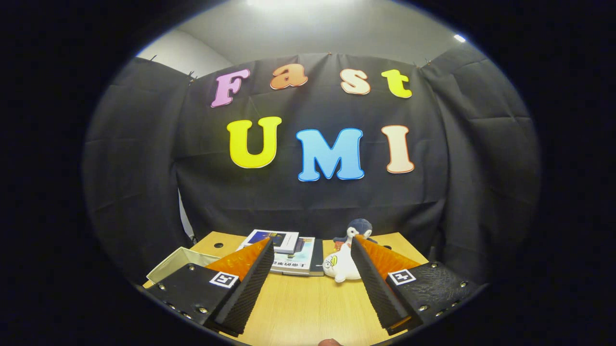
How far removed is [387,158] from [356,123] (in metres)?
0.273

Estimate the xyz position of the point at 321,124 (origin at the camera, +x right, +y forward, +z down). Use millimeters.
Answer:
(49, 790, -334)

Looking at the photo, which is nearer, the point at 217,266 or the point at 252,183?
the point at 217,266

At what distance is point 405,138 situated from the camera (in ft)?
2.493

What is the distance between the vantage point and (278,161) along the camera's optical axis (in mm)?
828

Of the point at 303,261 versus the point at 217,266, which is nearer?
the point at 217,266

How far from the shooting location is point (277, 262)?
499mm

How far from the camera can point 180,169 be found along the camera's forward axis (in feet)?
2.748

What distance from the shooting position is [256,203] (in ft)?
2.829

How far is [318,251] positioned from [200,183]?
0.860 meters

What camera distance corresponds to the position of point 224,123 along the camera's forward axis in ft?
2.632

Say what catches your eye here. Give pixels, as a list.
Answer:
- table [298,307]

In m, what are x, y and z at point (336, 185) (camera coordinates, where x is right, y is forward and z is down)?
(0.125, 0.831, 0.038)

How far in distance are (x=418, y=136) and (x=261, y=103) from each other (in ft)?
3.105

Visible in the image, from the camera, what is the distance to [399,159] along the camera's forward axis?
2.552ft

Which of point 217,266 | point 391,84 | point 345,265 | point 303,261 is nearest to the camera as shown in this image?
point 217,266

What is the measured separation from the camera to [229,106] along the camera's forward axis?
31.01 inches

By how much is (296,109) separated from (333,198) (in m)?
0.592
